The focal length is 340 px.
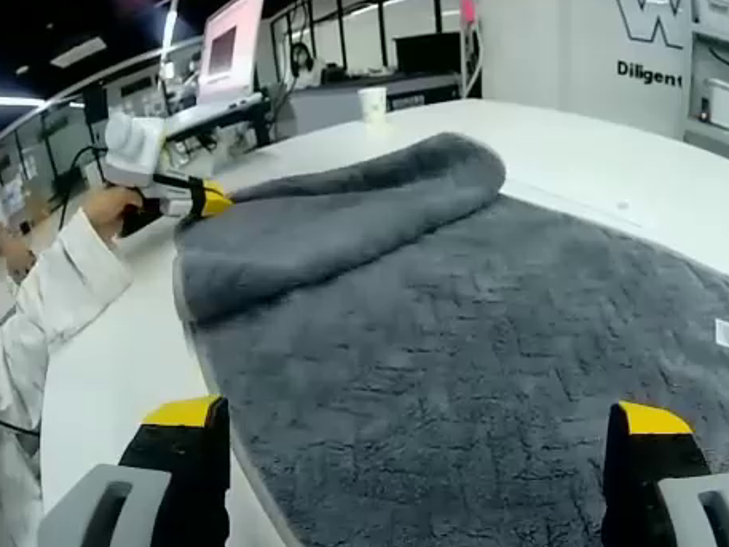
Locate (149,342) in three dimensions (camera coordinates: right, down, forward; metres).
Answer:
(-0.177, 0.058, 0.231)

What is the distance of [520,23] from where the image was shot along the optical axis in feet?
6.158

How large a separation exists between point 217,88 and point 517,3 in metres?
2.520

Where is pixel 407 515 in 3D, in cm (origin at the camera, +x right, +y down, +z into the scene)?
(1.4, 10.4, 11.6)

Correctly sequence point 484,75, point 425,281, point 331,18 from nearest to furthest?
1. point 425,281
2. point 484,75
3. point 331,18

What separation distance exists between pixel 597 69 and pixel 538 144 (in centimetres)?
217.2

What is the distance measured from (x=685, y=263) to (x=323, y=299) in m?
0.310

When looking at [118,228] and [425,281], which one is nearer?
[425,281]

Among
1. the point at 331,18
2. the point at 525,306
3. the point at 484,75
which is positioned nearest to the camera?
the point at 525,306

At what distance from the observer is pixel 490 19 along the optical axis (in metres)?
2.016

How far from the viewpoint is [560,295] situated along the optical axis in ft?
0.671

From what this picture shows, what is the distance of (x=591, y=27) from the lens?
4.991 feet

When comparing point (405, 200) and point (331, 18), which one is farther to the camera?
point (331, 18)

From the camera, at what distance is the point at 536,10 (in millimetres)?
1726

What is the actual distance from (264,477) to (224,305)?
0.135m

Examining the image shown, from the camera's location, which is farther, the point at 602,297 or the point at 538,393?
the point at 602,297

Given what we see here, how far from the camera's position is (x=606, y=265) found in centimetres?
21.8

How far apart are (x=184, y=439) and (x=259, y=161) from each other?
62.9 centimetres

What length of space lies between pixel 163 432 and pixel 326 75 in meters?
3.221

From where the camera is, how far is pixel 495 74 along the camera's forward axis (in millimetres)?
2277

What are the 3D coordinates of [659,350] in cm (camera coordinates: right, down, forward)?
(17.8, 5.2, 14.4)

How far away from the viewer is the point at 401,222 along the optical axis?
0.295 meters

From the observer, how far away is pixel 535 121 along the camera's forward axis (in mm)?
661
